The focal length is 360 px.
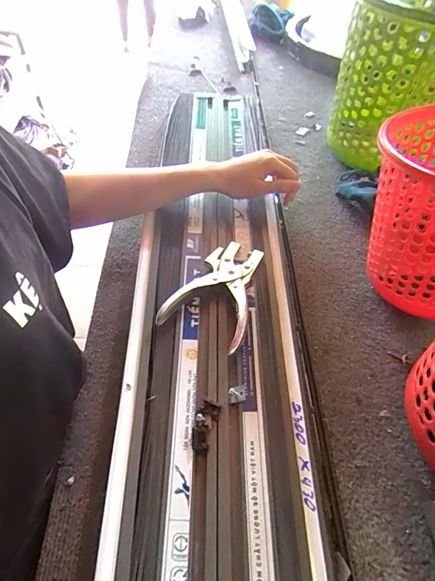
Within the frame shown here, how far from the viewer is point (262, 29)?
83.7 centimetres

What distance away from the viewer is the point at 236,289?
16.52 inches

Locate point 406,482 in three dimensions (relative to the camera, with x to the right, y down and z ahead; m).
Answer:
(0.182, 0.185, 0.344)

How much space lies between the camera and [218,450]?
338 millimetres

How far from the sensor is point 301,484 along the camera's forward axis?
0.321 metres

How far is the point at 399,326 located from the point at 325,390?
0.144 metres

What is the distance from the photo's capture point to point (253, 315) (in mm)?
419

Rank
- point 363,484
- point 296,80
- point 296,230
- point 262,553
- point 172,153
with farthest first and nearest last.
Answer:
1. point 296,80
2. point 172,153
3. point 296,230
4. point 363,484
5. point 262,553

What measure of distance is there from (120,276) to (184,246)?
9.4 centimetres

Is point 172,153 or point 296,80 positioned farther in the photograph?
point 296,80

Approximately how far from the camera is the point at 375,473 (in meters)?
0.347

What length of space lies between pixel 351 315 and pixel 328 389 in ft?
0.358

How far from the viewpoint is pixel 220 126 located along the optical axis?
64.1 cm

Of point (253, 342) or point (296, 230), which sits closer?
point (253, 342)

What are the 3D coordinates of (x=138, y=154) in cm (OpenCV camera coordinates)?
(-13.9, -23.8, 62.7)

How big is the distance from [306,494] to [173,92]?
74.0cm

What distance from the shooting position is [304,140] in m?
0.669

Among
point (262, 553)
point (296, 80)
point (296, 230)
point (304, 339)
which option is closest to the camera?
point (262, 553)

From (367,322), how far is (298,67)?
0.632m

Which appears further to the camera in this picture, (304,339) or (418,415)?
(304,339)

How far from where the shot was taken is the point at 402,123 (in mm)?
408

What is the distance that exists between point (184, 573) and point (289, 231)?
0.424 meters

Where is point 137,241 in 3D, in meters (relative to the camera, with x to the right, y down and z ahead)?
(-0.114, -0.070, 0.512)
